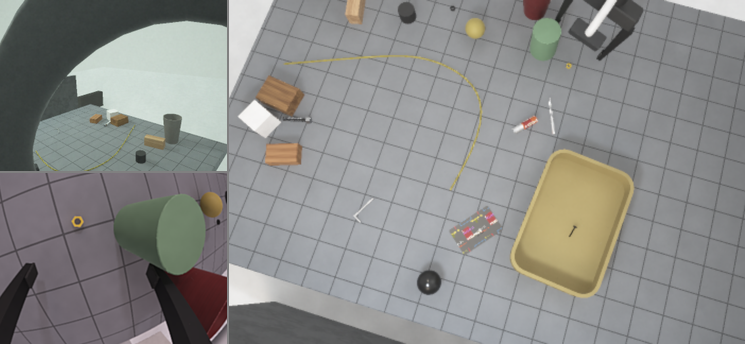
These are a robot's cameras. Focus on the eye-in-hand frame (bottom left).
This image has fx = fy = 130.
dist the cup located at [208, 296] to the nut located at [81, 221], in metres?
That's roughly 0.13 metres.
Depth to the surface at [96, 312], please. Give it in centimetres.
Estimated at 15 centimetres.
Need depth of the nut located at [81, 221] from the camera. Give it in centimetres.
Around 11 centimetres.
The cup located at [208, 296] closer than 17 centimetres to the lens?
Yes.
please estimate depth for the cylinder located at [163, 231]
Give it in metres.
I'd estimate 0.07 metres.
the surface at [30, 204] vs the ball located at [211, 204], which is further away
Probably the ball located at [211, 204].
